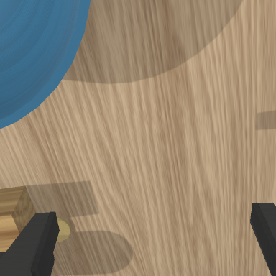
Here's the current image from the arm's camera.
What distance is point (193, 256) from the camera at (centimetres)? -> I'd estimate 21 centimetres.
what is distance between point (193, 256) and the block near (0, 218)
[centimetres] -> Just about 11 centimetres.
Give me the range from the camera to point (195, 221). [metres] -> The camera is 0.19 metres from point (195, 221).
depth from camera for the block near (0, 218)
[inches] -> Estimated at 6 inches.
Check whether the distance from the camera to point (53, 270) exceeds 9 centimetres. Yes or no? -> Yes.
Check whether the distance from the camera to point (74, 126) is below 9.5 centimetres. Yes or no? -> No.
